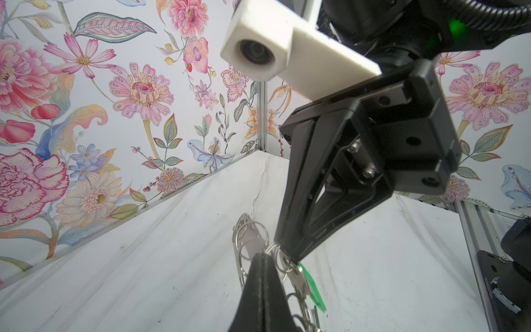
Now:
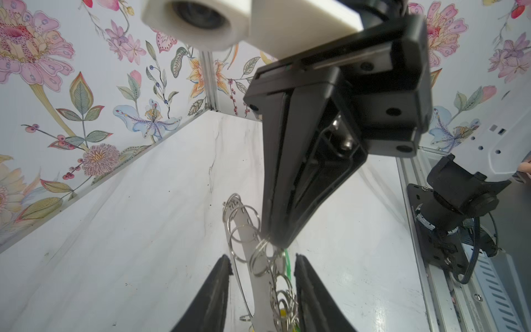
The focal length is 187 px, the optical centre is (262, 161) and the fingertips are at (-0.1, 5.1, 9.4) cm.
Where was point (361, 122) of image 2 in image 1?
[384, 154]
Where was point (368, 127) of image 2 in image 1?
[392, 160]
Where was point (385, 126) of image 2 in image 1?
[408, 158]
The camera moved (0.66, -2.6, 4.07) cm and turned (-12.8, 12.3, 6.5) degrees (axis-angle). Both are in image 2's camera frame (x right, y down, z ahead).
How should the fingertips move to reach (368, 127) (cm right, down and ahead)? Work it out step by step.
In image 1: (392, 160)
Lens distortion: small, but non-square pixels can throw off triangulation
Depth by eye ≈ 11.3 cm
Right of the camera ≈ 6.4 cm
Down from the camera ≈ -1.9 cm
From the fingertips = (right, down, depth) - fingertips = (6.4, -1.9, 11.3) - (-0.1, 5.1, 9.4) = (6.5, -7.0, 1.9) cm
Would the fingertips close on that exact spot? no
